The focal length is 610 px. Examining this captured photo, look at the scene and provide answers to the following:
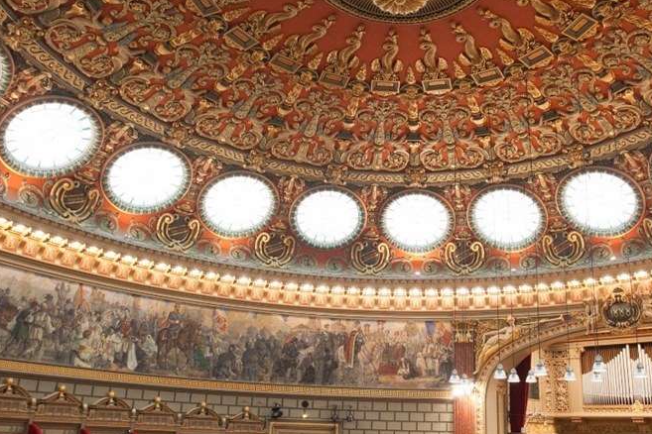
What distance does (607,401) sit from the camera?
83.8 feet

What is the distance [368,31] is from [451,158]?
22.7ft

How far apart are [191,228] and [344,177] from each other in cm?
620

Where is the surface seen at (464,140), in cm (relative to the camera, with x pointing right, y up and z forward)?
(512, 279, 2187)

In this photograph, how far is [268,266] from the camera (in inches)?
970

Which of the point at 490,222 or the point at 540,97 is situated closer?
the point at 540,97

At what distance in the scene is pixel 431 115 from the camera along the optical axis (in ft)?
68.9

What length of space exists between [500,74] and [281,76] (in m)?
6.87

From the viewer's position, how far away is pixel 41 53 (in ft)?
58.4

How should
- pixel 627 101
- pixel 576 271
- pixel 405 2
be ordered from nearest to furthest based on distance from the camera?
pixel 405 2 → pixel 627 101 → pixel 576 271

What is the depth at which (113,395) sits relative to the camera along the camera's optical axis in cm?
2068

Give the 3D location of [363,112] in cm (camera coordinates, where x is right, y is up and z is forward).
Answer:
(138, 361, 2125)

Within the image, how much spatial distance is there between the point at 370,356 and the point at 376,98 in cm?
1021

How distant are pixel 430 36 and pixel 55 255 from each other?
13.9m

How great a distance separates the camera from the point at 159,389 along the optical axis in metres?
22.0

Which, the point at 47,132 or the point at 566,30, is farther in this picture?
the point at 47,132

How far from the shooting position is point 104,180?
72.3 feet

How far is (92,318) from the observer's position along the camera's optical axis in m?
21.4

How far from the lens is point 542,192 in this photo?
74.1 feet

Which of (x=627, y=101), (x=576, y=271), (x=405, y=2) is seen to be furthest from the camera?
(x=576, y=271)

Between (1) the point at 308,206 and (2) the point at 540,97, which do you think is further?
(1) the point at 308,206

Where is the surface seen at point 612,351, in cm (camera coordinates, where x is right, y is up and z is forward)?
(1316, -616, 2633)

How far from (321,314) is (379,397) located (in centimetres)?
404
